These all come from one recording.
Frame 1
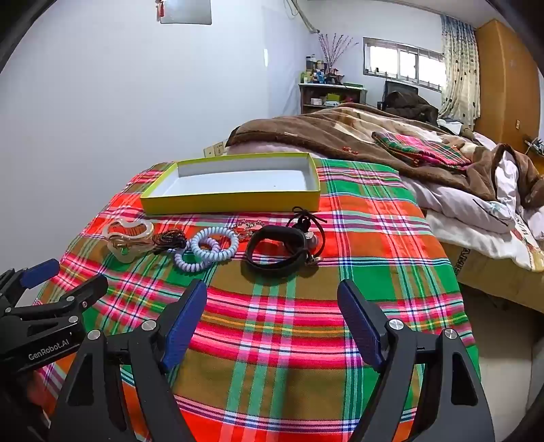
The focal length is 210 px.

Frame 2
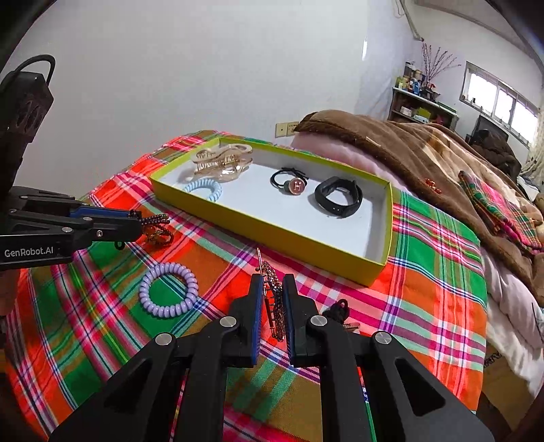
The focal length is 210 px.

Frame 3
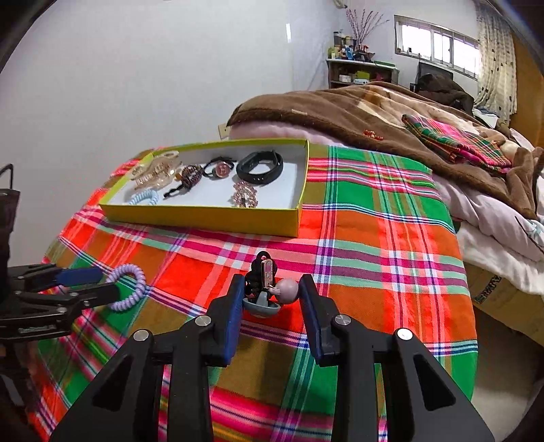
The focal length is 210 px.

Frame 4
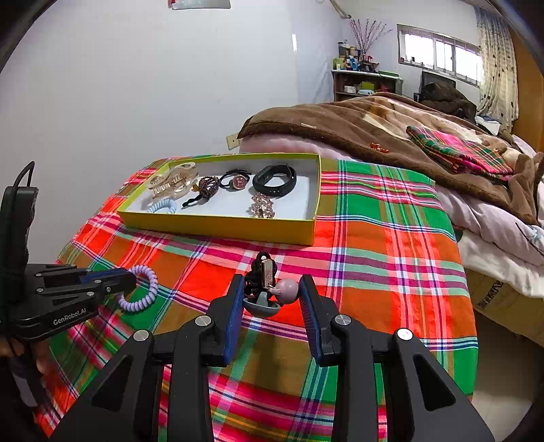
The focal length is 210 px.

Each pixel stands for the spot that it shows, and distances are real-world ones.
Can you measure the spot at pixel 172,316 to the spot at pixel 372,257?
7.5 inches

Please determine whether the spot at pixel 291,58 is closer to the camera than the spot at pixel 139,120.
no

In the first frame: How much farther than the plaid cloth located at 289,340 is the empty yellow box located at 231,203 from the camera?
5.2 inches

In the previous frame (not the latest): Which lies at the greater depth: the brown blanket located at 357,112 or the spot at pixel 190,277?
the brown blanket located at 357,112

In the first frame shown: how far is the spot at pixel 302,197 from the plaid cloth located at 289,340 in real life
7.0 inches

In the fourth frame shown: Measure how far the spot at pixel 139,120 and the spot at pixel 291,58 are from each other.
50.0 inches

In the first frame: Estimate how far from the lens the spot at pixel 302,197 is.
10.6 inches

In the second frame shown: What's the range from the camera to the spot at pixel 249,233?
7.7 inches

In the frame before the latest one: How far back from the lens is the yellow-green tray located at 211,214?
7.4 inches

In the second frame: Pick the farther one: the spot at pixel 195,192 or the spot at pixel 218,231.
the spot at pixel 195,192

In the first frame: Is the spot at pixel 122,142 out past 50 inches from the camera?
no

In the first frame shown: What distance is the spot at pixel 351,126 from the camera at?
31.3 inches

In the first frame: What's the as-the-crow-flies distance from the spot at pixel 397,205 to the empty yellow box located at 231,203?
10.0 inches

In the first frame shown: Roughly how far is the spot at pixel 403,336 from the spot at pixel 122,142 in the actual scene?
44.2 inches

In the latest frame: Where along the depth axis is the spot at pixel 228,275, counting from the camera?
7.4 inches

